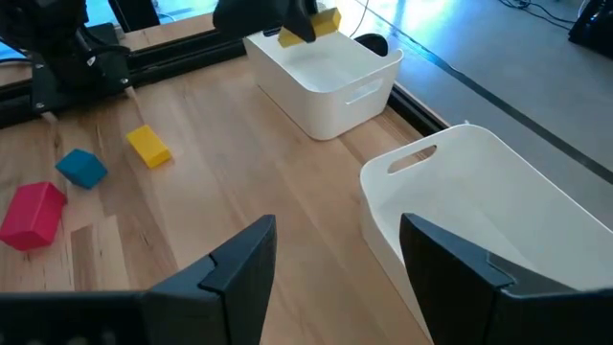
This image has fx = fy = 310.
- Toward which side of the picture must the blue cube located at 81,168 be pushed to come into line with the gripper?
- right
- Would the yellow block located at 154,152 remain out of reach after the fingertips travel 50 cm straight toward it? Answer yes or no.
- no
